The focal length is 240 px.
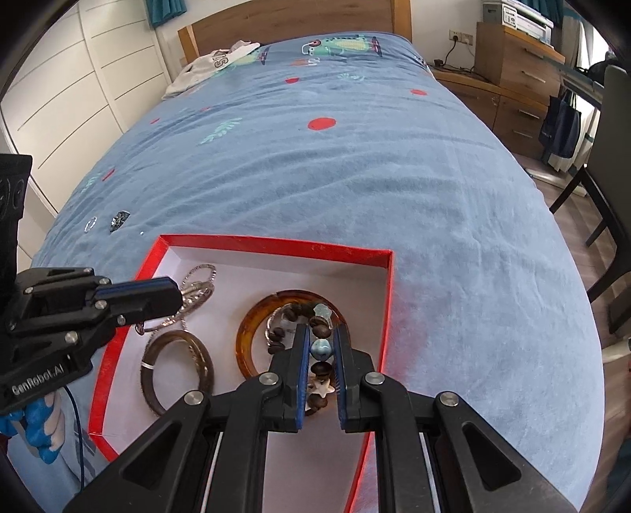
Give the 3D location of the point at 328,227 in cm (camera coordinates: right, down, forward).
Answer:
(0.6, -3.4, 20.2)

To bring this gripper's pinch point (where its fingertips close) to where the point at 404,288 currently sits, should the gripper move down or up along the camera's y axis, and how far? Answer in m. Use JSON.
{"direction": "up", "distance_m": 0.023}

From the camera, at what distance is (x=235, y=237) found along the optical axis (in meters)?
0.165

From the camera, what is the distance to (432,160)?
9.36 inches

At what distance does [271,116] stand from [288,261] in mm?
352

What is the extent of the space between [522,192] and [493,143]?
0.478 feet

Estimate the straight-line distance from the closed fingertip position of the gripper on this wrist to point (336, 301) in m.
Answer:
0.037

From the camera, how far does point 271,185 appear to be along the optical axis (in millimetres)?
248

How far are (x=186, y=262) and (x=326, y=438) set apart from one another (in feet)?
0.624

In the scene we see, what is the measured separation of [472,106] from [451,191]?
52.29 inches

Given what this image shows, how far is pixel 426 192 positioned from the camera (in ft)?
0.684

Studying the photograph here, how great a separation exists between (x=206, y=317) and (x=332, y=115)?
35.4 cm

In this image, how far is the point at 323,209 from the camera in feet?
0.704

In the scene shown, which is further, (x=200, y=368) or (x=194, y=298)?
(x=194, y=298)

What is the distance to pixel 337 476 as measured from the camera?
0.104 m

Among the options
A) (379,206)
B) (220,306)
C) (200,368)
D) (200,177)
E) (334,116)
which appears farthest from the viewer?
(334,116)

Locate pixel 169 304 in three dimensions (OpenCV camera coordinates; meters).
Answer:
(-0.084, 0.020, 0.114)

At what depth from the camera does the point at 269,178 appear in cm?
25.6

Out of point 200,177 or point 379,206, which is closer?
point 379,206

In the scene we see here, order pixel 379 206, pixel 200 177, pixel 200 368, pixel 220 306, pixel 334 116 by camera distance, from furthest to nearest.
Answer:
pixel 334 116 > pixel 200 177 > pixel 379 206 > pixel 220 306 > pixel 200 368

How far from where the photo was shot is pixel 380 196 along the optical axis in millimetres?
213

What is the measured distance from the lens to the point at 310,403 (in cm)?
12.1

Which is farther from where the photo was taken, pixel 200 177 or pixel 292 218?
pixel 200 177

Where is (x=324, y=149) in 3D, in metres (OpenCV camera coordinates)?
(0.003, -0.147, 0.274)

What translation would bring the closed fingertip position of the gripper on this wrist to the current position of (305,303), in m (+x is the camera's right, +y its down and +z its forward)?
(-0.012, -0.014, 0.027)

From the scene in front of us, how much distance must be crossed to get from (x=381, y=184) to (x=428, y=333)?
0.149 m

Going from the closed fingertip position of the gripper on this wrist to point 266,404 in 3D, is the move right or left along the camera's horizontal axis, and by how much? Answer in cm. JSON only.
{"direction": "left", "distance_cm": 1.9}
